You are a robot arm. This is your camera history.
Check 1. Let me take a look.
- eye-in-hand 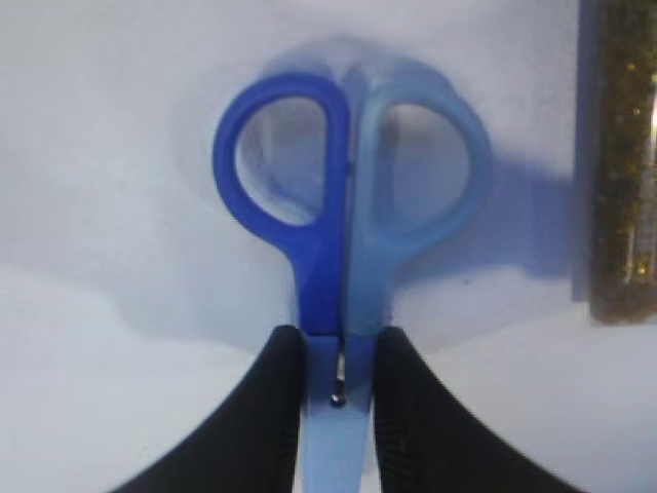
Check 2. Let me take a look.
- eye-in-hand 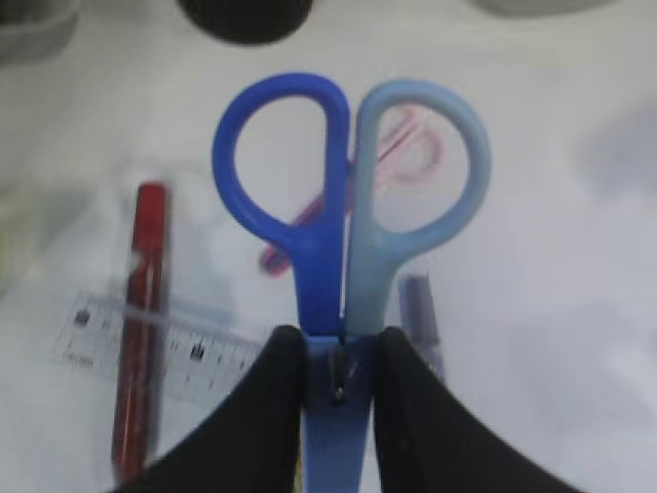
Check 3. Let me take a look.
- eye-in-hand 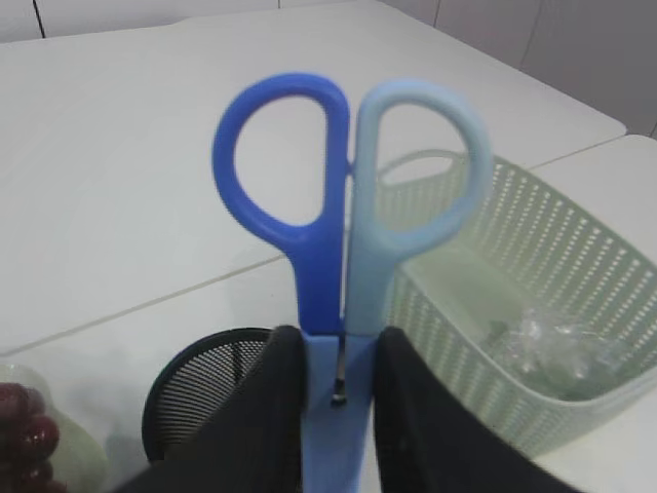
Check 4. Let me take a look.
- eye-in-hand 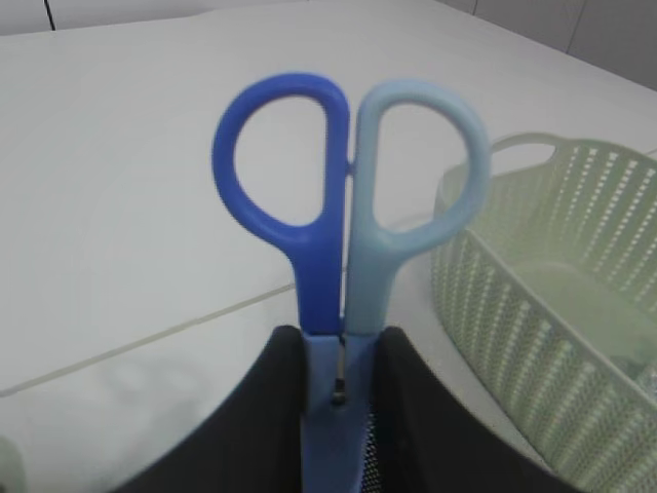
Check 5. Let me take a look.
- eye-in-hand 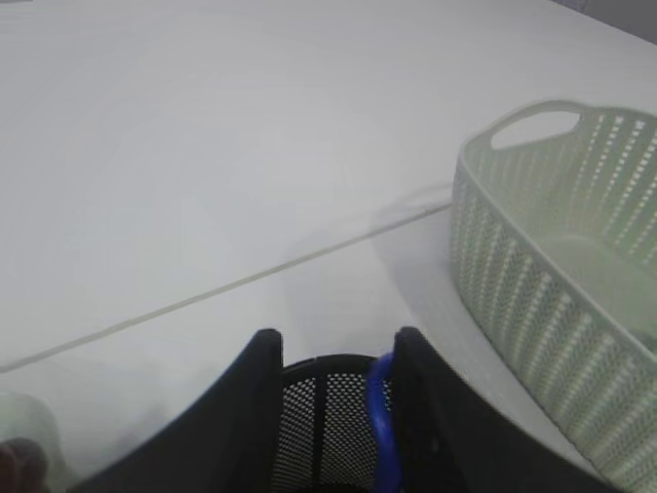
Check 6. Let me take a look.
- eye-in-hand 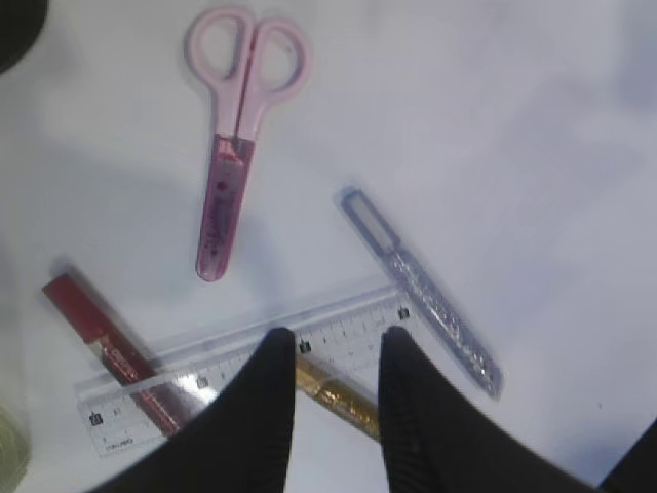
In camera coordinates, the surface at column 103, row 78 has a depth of 222 millimetres.
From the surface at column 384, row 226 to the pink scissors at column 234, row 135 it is 80 millimetres.
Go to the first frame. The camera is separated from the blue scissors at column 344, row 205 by 101 millimetres.
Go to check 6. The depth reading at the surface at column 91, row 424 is 248 millimetres.
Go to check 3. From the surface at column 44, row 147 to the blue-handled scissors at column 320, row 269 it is 536 millimetres.
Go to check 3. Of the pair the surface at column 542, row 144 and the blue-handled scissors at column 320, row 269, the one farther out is the surface at column 542, row 144.
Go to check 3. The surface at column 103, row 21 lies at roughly 803 millimetres from the camera.
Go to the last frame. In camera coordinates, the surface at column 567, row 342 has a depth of 265 millimetres.
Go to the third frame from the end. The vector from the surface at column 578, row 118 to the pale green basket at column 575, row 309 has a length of 307 millimetres.
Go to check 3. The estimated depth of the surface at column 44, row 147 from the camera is 538 millimetres.
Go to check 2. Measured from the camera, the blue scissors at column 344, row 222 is 101 millimetres away.
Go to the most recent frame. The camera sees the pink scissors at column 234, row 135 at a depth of 227 millimetres.
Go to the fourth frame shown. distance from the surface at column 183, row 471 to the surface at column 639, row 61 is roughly 1294 millimetres
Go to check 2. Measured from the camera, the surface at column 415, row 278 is 263 millimetres away.
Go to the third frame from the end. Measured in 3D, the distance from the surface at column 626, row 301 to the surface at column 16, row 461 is 361 millimetres.
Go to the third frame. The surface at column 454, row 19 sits 1161 millimetres from the camera.
